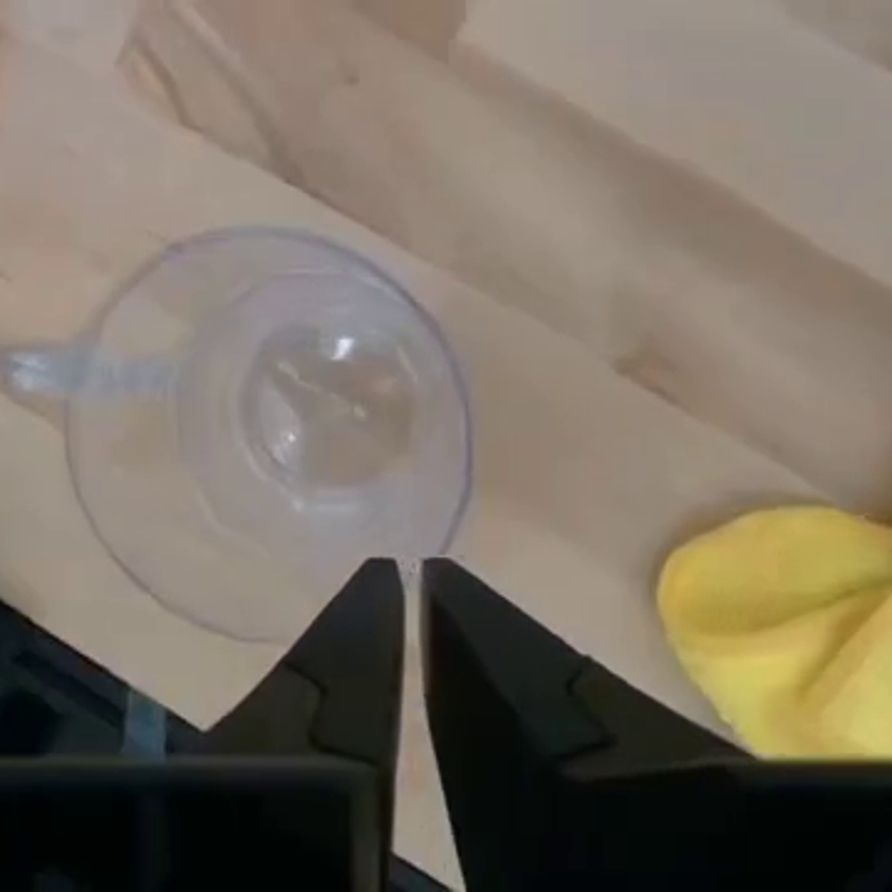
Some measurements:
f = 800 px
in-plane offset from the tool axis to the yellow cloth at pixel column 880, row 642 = Right: 4.5 inches, down: 2.0 inches.
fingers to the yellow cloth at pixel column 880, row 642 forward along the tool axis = 2.5 inches.
